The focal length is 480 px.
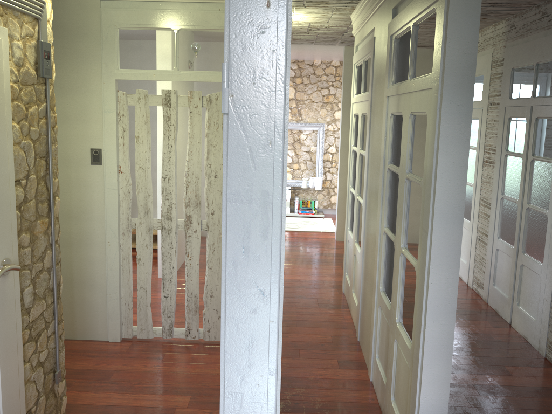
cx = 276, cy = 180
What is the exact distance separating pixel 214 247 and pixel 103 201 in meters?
0.98

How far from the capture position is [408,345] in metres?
2.57

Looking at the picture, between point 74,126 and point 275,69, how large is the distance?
3.30 m

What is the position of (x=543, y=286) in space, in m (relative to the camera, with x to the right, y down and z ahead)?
(2.25, 0.90, 4.03)

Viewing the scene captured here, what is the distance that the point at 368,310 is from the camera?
3741mm

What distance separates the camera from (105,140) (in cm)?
381

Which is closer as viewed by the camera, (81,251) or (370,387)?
(370,387)

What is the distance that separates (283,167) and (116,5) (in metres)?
3.27

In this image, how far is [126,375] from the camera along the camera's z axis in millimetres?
3532

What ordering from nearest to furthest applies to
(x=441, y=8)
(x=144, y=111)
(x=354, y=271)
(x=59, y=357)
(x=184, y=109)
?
(x=441, y=8) → (x=59, y=357) → (x=144, y=111) → (x=354, y=271) → (x=184, y=109)

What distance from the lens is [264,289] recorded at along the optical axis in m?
1.00

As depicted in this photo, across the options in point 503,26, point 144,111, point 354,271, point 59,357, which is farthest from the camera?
point 503,26

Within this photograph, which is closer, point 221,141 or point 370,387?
point 370,387

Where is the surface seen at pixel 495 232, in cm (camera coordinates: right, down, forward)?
(228, 54, 496)

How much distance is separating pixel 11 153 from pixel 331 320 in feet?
10.9

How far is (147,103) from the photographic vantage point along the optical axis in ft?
12.5

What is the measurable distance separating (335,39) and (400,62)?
350 centimetres

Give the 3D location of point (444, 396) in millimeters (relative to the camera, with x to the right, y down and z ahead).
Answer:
(814, 1041, 2299)

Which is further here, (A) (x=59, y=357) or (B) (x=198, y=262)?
(B) (x=198, y=262)

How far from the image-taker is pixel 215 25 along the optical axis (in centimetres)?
367

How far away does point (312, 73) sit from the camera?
918 cm

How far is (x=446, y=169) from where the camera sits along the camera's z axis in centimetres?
215

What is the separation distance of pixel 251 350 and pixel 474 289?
16.8 feet
